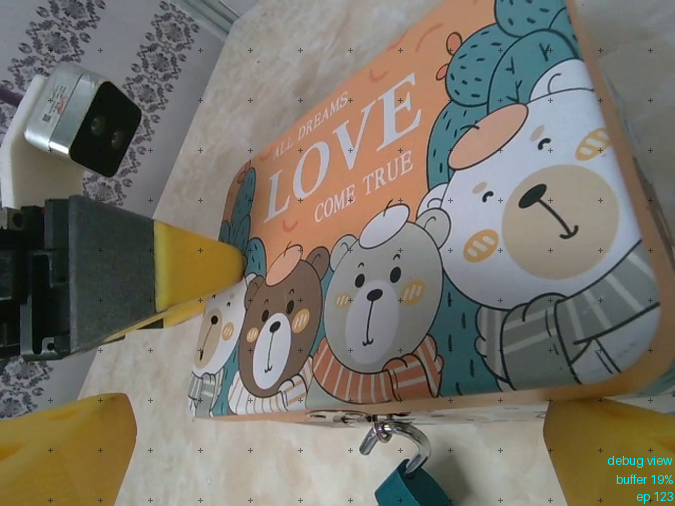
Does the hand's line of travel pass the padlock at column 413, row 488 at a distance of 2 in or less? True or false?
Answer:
False.
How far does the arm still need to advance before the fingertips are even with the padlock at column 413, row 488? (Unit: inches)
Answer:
1.0
